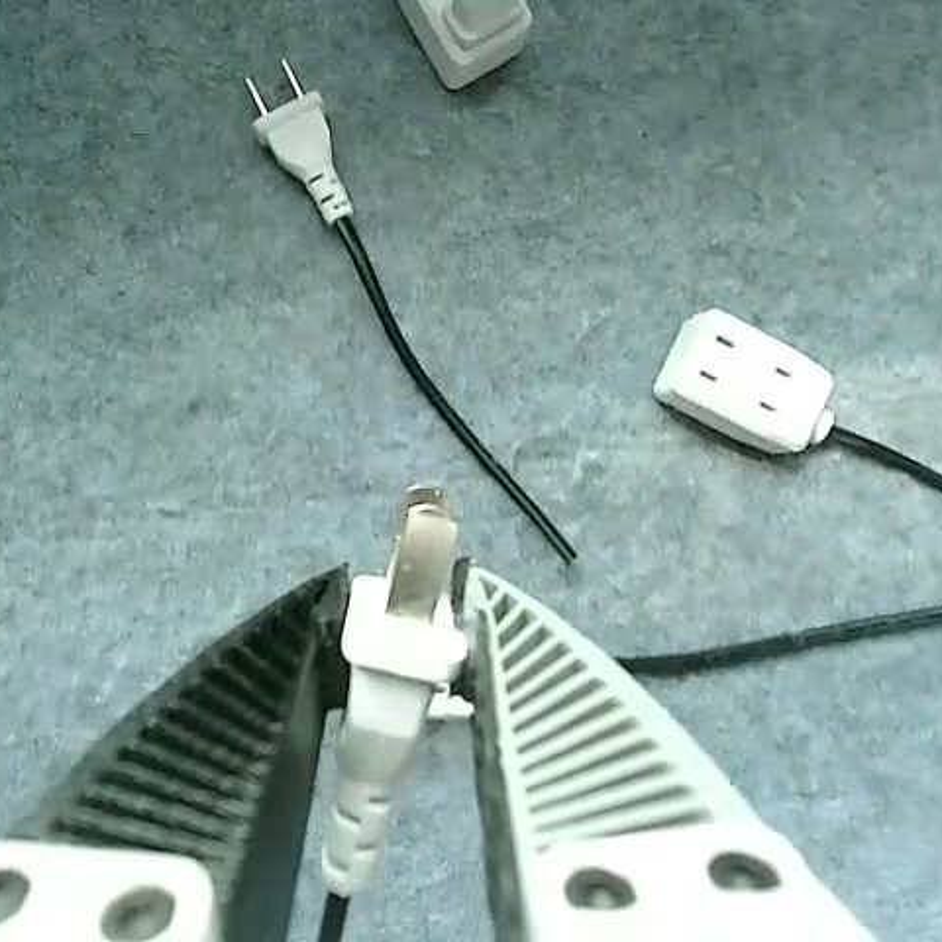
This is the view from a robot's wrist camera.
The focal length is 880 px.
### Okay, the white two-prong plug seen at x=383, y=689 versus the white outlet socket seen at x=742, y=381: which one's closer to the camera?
Should be the white two-prong plug.

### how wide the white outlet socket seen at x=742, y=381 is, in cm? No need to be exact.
About 3 centimetres.

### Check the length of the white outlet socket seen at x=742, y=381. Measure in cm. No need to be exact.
Maybe 5 centimetres.

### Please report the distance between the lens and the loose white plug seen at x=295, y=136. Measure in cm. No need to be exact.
27 centimetres, roughly.

